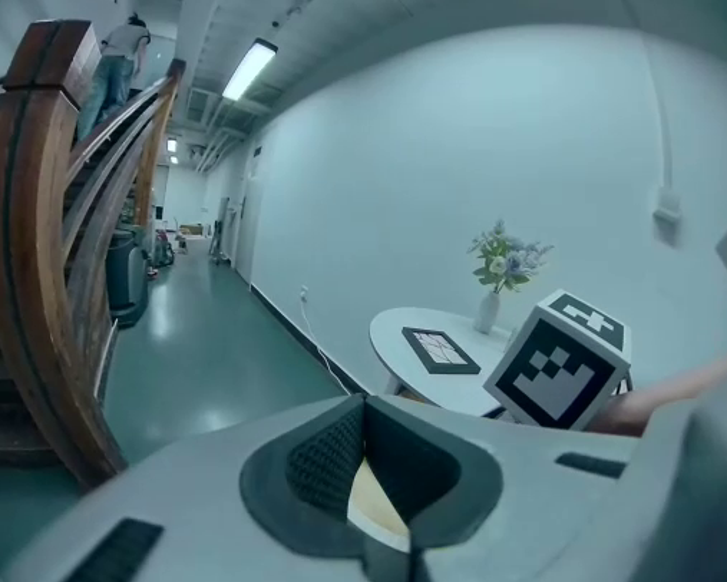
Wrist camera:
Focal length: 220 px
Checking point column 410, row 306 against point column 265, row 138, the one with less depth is point column 410, row 306.
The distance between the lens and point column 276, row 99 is 7 feet.
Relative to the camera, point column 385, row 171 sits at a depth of 3 feet.
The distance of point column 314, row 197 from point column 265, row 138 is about 5 feet.
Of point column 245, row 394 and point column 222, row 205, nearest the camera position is point column 245, row 394.
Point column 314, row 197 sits 5 feet from the camera.
